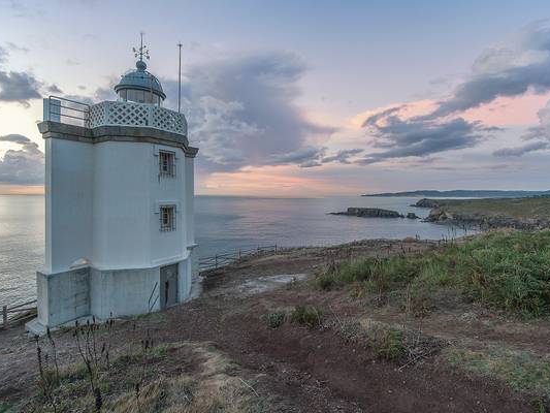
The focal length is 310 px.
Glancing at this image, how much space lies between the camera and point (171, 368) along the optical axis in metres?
6.39

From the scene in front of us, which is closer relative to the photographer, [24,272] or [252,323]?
[252,323]

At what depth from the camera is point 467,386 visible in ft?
14.8

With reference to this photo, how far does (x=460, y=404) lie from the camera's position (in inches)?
168

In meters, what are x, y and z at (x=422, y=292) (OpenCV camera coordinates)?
(4.17, 2.43, 8.61)

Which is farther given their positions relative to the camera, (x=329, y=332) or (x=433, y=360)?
(x=329, y=332)

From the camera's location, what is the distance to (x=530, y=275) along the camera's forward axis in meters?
7.17

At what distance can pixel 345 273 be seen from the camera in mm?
11981

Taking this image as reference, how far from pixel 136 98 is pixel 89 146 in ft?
9.49

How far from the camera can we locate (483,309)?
7.04 meters

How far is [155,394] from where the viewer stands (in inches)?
193

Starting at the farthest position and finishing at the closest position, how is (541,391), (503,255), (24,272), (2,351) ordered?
1. (24,272)
2. (2,351)
3. (503,255)
4. (541,391)

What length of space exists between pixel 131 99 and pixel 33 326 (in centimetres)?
972

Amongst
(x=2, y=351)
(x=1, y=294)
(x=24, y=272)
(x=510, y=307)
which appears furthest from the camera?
(x=24, y=272)

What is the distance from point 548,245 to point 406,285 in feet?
14.9

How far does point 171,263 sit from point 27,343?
526 cm

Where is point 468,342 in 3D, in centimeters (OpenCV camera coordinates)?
(357, 250, 558)

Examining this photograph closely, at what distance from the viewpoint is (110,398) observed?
516 cm

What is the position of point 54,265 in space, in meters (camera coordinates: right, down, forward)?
(-8.01, 2.17, 11.66)

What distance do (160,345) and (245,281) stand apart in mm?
10112

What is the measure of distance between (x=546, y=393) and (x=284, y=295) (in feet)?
30.1

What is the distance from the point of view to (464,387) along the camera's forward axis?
452 centimetres

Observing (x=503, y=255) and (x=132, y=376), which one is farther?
(x=503, y=255)
